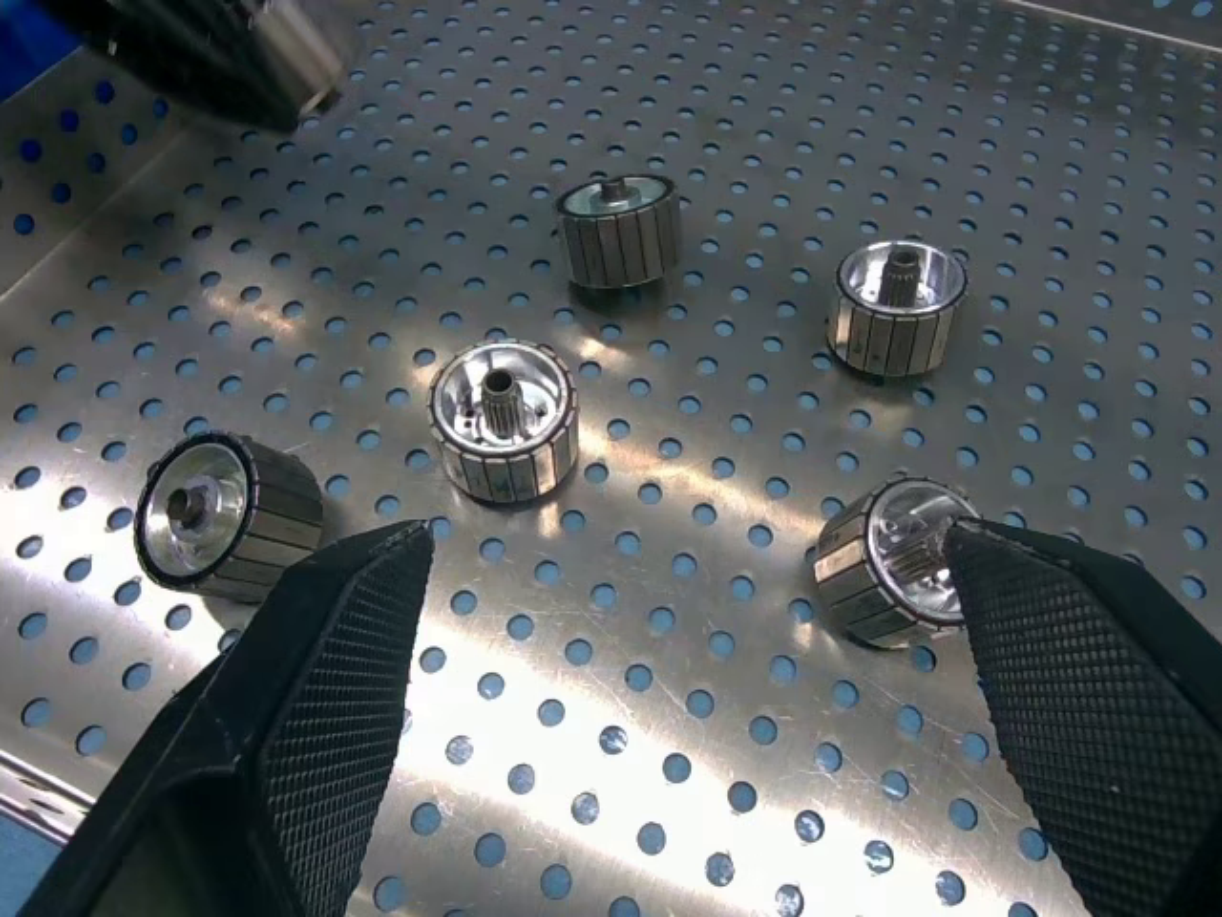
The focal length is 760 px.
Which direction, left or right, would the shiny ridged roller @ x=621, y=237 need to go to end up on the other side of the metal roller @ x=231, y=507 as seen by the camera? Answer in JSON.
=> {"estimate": "left"}
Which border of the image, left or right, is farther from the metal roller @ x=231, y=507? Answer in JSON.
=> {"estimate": "right"}
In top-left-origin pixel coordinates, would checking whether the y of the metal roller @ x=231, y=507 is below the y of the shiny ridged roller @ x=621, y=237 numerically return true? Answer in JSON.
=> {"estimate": "no"}
